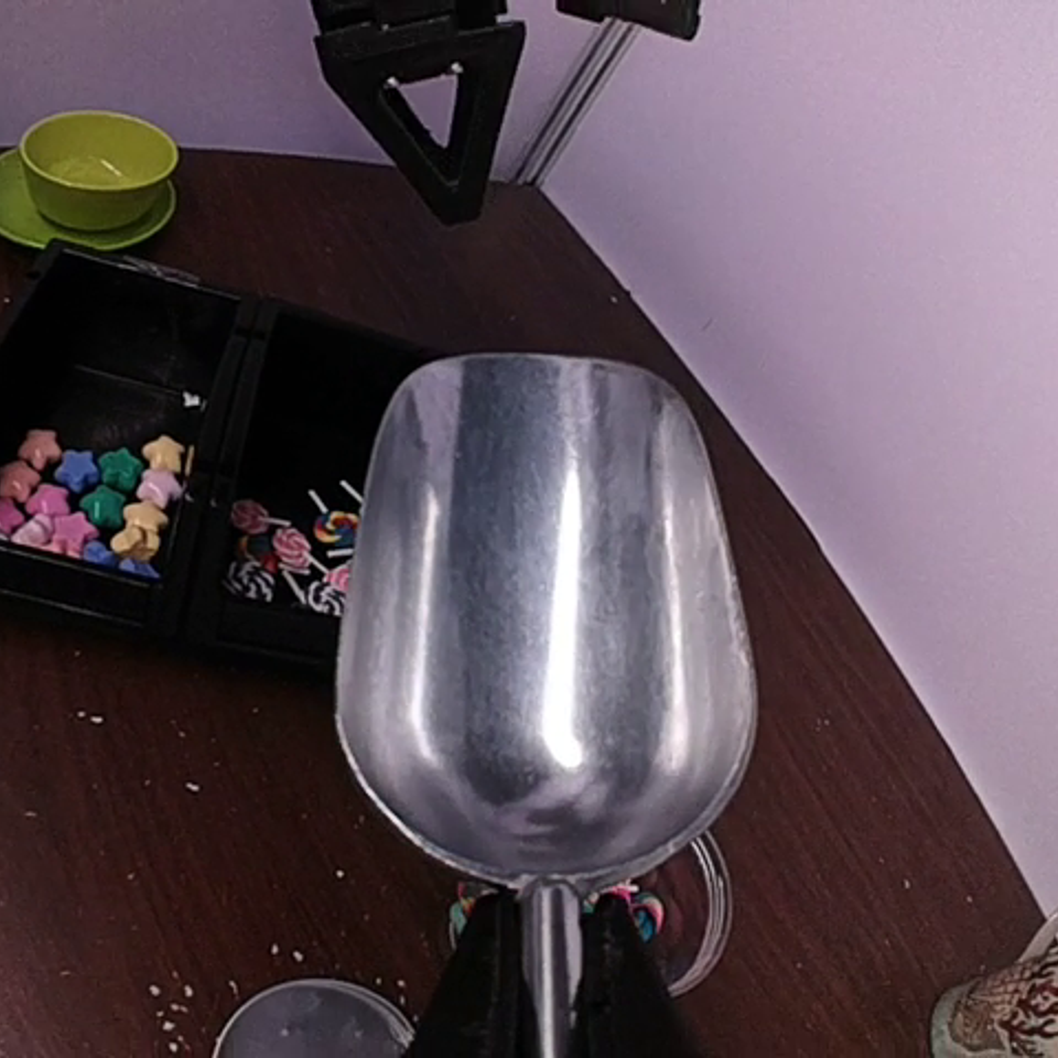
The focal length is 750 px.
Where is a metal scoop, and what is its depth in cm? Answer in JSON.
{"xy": [545, 673], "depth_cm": 9.3}
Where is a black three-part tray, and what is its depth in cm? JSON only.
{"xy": [111, 353], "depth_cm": 35.9}
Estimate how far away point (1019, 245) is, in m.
0.485
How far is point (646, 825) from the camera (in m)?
0.088
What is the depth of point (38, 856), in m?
0.226
